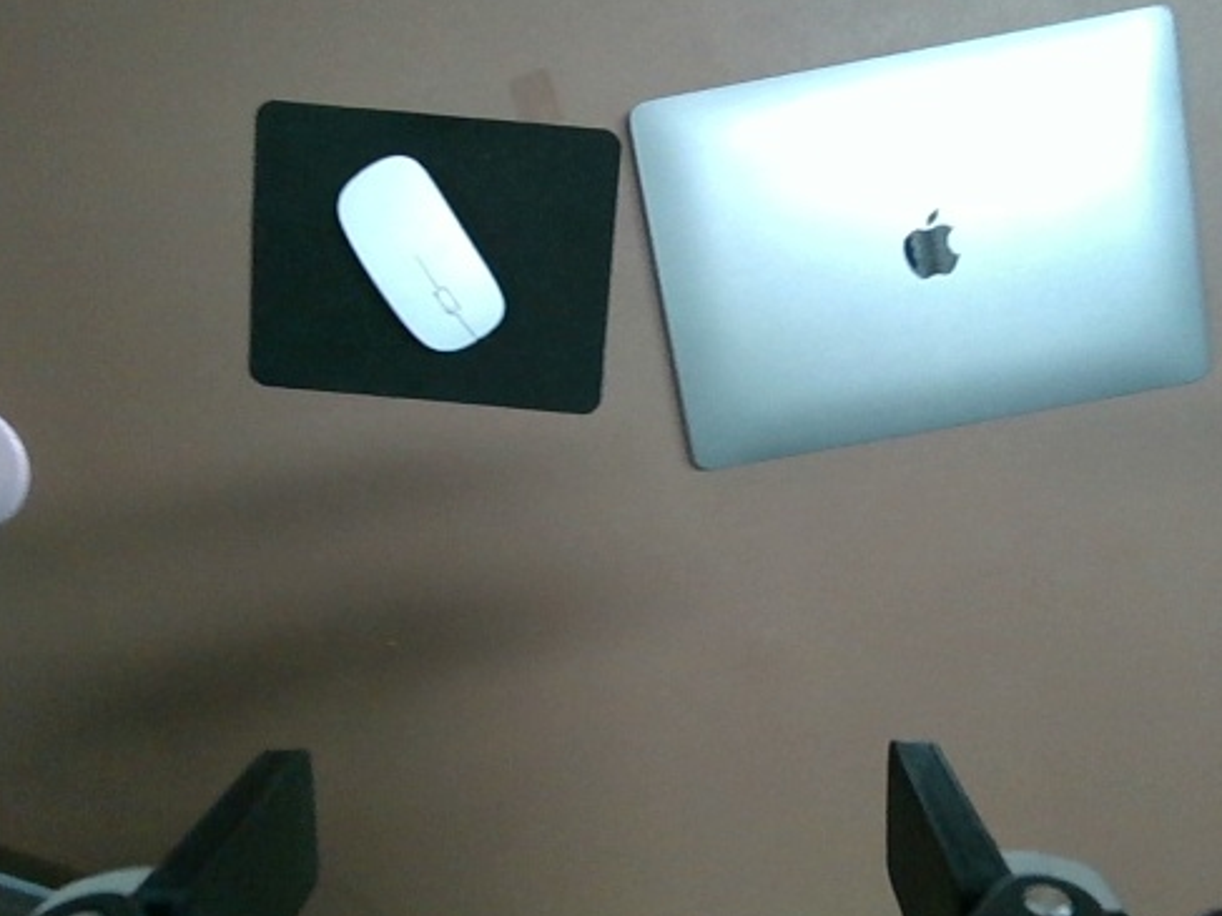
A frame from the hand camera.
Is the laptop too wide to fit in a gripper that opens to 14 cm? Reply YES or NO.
YES
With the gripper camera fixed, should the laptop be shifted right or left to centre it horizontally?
left
